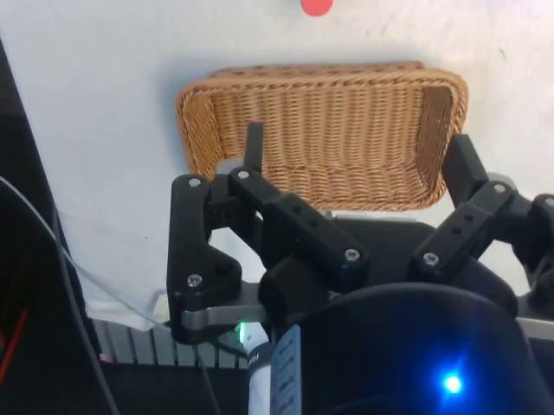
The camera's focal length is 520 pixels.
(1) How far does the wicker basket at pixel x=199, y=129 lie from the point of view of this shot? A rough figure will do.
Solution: 59 centimetres, roughly.
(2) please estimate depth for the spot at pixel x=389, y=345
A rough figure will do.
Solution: It's roughly 11 centimetres from the lens.
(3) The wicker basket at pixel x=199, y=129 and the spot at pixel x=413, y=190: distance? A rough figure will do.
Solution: It comes to 27 centimetres.
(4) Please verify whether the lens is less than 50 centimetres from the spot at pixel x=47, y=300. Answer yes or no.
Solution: no
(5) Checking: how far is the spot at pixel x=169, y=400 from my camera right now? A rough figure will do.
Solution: The spot at pixel x=169, y=400 sits about 103 centimetres away.
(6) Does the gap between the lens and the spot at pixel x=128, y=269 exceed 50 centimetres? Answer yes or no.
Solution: yes
